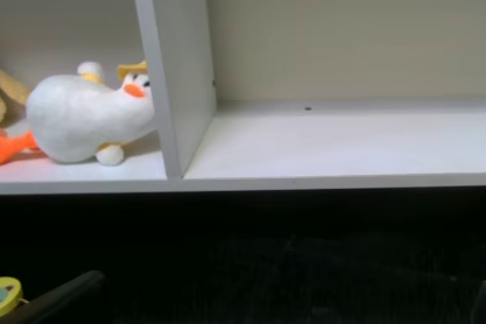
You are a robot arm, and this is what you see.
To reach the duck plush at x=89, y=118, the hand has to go left.
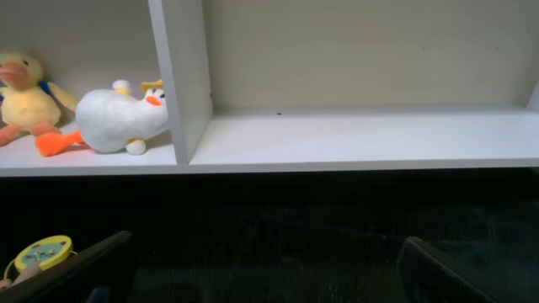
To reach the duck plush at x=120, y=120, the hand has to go left.
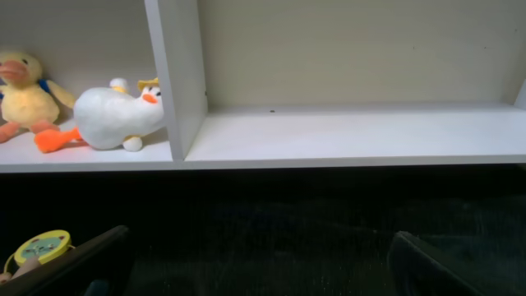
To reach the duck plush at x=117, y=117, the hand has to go left.
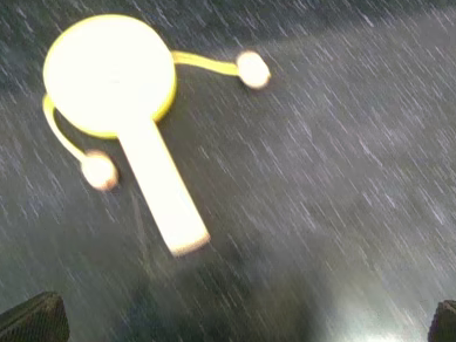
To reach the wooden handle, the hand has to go left.
